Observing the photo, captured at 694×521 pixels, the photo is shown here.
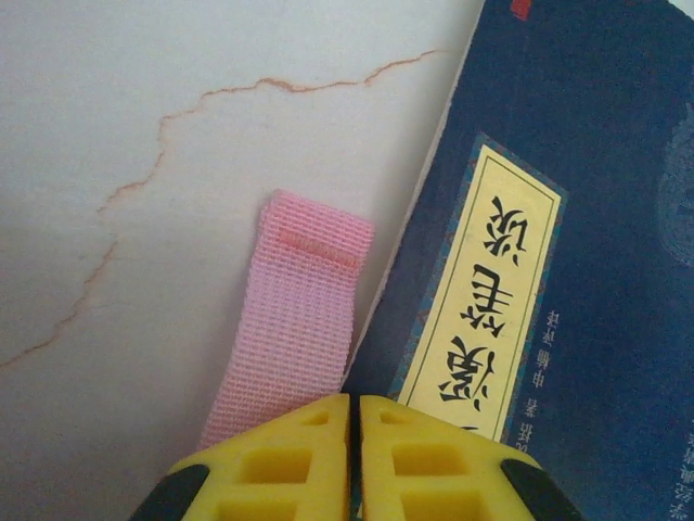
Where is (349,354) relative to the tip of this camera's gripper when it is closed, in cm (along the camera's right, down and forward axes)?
(-0.1, -1.3, 0.5)

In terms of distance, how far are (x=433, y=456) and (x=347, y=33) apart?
94 millimetres

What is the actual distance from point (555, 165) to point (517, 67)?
2.8 centimetres

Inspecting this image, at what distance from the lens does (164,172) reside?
3.39 inches

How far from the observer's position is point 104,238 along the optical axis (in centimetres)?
8.2

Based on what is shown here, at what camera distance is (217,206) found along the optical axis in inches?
3.54

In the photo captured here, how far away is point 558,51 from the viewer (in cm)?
11.8

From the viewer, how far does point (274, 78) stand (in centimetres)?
9.5

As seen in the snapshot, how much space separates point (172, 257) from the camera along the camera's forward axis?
0.086 meters

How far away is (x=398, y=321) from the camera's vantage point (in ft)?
0.313

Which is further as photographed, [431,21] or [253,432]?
[431,21]

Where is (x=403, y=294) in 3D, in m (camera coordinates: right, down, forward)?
(0.013, 0.008, 0.097)

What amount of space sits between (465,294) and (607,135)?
2.71 inches

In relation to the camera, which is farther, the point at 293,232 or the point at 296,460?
the point at 293,232

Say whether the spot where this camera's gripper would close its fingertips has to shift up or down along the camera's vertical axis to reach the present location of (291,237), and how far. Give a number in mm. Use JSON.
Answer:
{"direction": "up", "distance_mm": 40}

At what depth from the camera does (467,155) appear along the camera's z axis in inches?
4.12

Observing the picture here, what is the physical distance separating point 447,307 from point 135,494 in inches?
2.97

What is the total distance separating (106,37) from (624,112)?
13.7 centimetres

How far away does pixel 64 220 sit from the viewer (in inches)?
3.13

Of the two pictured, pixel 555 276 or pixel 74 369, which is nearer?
pixel 74 369

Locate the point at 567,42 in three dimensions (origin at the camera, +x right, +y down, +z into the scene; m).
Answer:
(0.062, -0.061, 0.119)

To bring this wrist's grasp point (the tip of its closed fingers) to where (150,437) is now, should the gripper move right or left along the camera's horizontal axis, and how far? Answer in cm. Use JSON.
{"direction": "left", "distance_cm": 4.1}

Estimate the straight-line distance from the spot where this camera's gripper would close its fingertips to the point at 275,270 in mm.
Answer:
37

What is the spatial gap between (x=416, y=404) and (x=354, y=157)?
2.31 inches

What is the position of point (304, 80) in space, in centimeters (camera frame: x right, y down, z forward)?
(-1.0, -4.1, 9.8)
